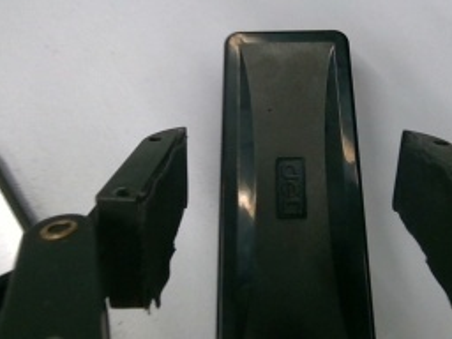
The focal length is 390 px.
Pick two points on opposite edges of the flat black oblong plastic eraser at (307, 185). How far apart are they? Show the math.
Real size ~ 4.5 cm
Endpoints: (223, 185), (359, 185)
Size in the image = 359 - 223 = 136 px
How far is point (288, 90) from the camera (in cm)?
14.1
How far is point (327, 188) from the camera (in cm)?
11.9
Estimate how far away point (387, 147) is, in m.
0.162
